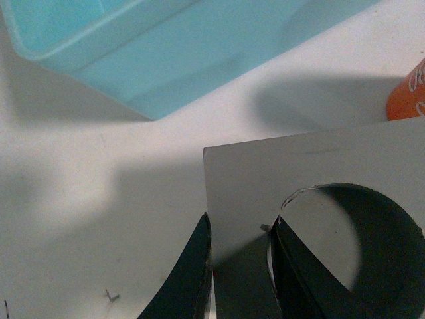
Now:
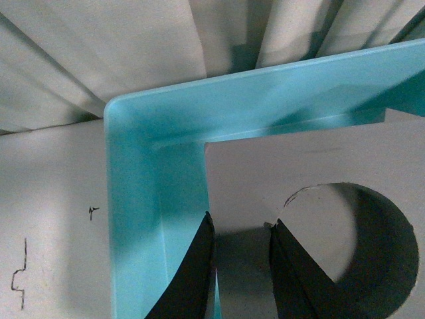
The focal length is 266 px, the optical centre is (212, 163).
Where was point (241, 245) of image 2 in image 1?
moved
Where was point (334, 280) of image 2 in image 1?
on the gripper
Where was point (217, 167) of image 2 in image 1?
moved
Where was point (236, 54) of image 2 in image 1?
out of view
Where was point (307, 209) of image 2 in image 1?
moved
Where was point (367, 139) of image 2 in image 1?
moved
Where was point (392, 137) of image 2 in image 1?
moved
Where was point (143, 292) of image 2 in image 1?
out of view
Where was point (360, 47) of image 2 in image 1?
out of view
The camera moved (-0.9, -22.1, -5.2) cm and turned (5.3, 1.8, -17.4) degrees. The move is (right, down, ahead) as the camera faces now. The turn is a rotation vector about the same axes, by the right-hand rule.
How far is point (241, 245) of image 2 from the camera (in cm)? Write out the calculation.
In image 1: it moved, so can't triangulate
Depth by eye ≈ 8.9 cm
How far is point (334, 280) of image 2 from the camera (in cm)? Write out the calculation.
In image 1: it moves with the camera, so can't triangulate
Depth by eye ≈ 10.7 cm
